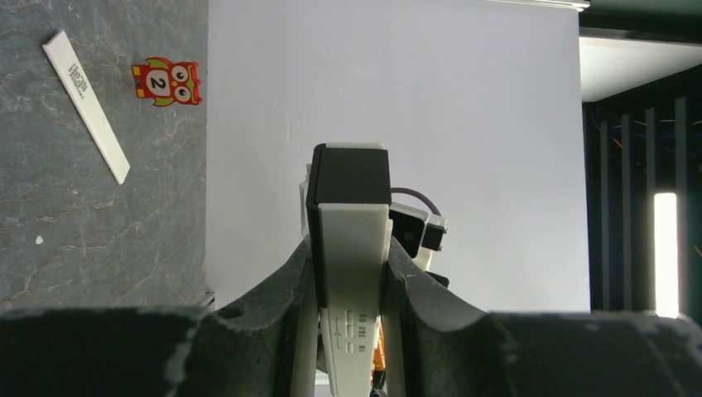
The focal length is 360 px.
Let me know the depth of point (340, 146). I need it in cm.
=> about 11.1 centimeters
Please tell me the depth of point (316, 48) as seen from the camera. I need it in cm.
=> about 82.9 centimeters
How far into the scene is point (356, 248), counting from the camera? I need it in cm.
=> about 10.3 centimeters
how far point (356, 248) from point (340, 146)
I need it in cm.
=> about 3.2 centimeters
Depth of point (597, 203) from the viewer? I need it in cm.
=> about 221.9 centimeters
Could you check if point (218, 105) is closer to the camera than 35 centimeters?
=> no
